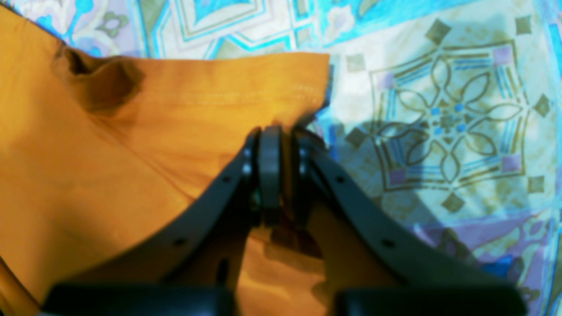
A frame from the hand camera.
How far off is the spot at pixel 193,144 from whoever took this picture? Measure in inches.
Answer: 5.4 inches
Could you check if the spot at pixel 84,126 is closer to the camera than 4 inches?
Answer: no
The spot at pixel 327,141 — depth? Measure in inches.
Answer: 4.9 inches
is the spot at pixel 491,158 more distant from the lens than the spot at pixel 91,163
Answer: no
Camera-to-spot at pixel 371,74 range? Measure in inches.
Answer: 4.7 inches
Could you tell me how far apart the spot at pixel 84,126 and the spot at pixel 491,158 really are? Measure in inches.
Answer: 8.9 inches
